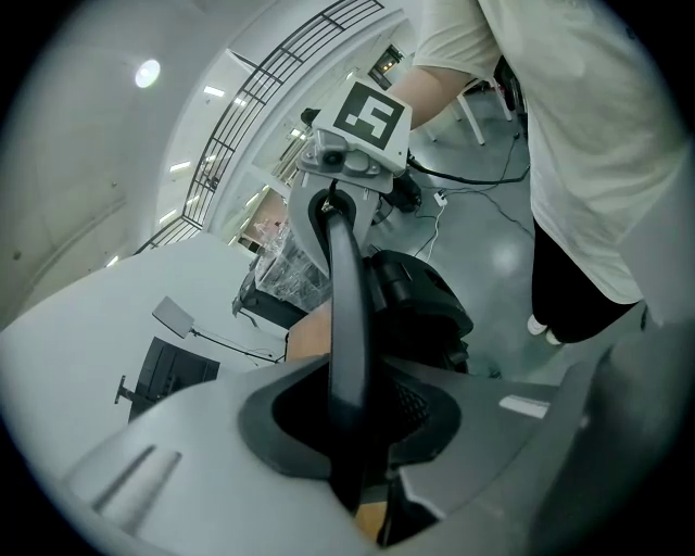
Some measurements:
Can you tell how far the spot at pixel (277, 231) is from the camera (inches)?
~52.3in

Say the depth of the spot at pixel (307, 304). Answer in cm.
~144.3cm

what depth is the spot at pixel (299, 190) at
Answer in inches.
~5.8in

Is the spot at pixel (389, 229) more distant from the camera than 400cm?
no

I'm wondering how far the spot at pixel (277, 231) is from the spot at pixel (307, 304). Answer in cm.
~69.8cm

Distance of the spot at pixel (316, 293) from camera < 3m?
yes

